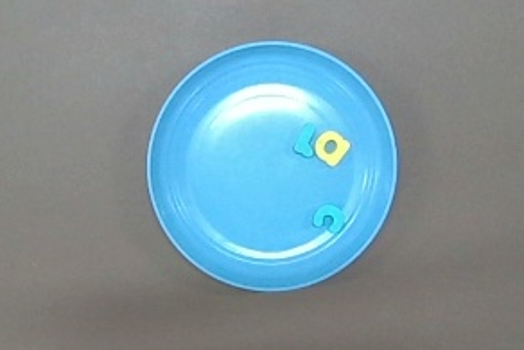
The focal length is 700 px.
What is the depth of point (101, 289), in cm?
59.3
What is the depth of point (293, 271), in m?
0.572
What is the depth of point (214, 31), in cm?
55.9
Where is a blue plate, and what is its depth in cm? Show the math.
Position in the image: (271, 169)
Endpoints: (148, 166), (395, 166)
Span in pixels = 395 − 148 = 247 px
Physical span ≈ 19.6 cm
Distance = focal length × physical span ÷ span in pixels = 700 × 19.6 ÷ 247 = 55.5 cm
